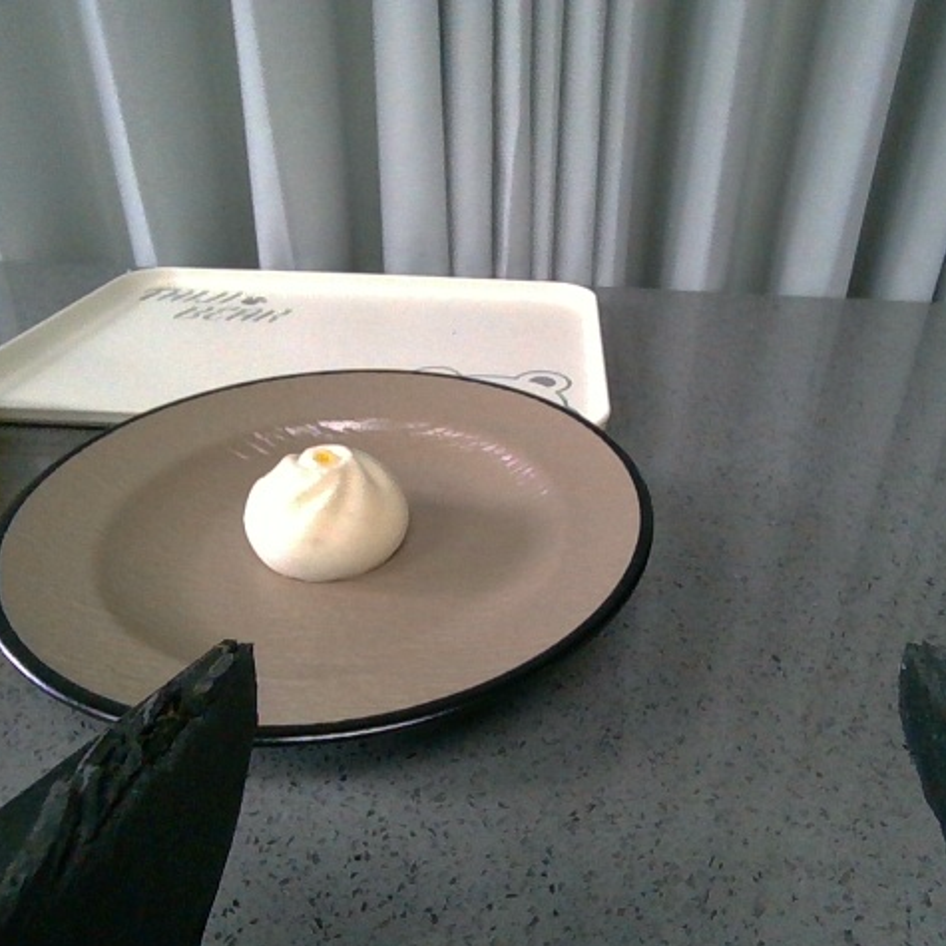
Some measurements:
Sorting the image centre and the bun located at (325, 512) by x descending, which comes first, the object or the centre?

The centre

Would lifting the bun located at (325, 512) straight up in the picture leave it on the right side of the image?

No

